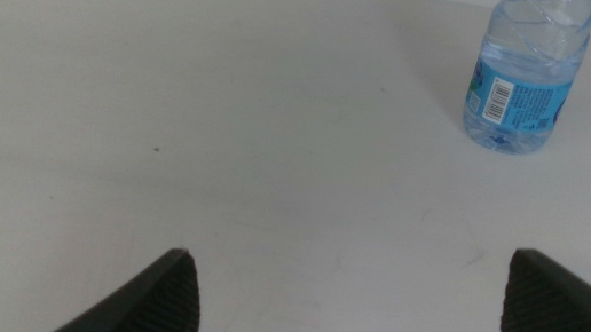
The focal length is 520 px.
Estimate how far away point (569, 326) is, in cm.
9.0
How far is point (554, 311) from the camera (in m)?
0.095
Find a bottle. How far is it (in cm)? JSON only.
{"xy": [537, 34], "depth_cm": 32.2}
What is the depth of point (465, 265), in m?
0.295
